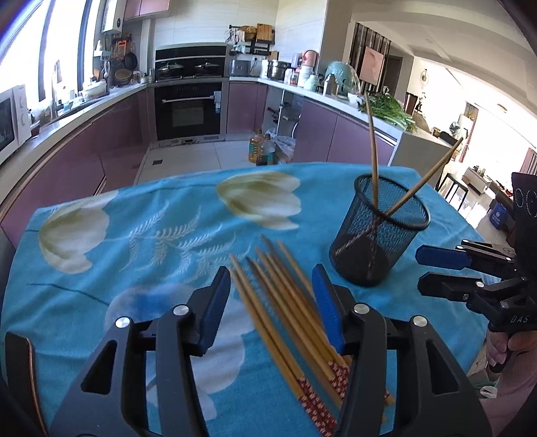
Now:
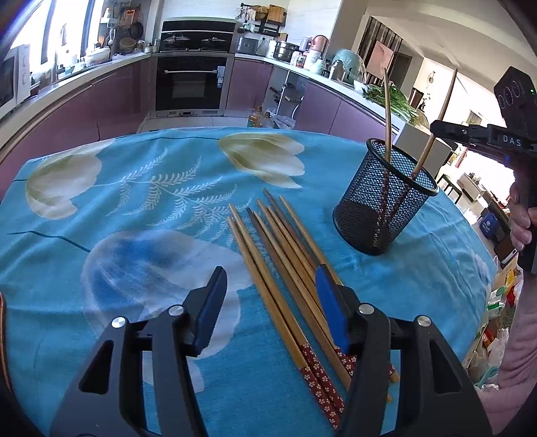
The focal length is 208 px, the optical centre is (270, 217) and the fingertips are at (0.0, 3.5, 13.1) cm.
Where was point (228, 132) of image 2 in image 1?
[224, 176]
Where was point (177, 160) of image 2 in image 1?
[178, 213]
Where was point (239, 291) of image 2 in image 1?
[243, 335]
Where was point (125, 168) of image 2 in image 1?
[130, 222]
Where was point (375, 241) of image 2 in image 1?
[371, 274]
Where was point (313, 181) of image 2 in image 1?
[310, 217]
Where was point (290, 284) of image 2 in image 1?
[287, 326]
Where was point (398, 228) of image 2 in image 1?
[394, 257]
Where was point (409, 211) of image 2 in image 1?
[402, 241]
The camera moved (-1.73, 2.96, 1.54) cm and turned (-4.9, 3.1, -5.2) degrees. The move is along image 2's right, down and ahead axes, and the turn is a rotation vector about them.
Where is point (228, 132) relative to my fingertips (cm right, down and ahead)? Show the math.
In image 1: (224, 176)
Lens distortion: too large to triangulate
Depth by eye ≈ 28.3 cm
Right of the camera ≈ -6.3 cm
Down from the camera ≈ -12.5 cm
From the fingertips = (right, down, depth) − fingertips = (-6.3, -12.5, 28.3) − (0.0, 3.5, 13.1) = (-6.3, -16.0, 15.2) cm
Would closing now pinch that exact spot? no
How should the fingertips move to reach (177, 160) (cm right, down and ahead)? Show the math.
In image 1: (178, 213)
Lens distortion: too large to triangulate
Depth by eye ≈ 22.3 cm
Right of the camera ≈ -11.1 cm
Down from the camera ≈ -6.7 cm
From the fingertips = (right, down, depth) − fingertips = (-11.1, -6.7, 22.3) − (0.0, 3.5, 13.1) = (-11.1, -10.2, 9.2) cm
Would closing now pinch that exact spot? no
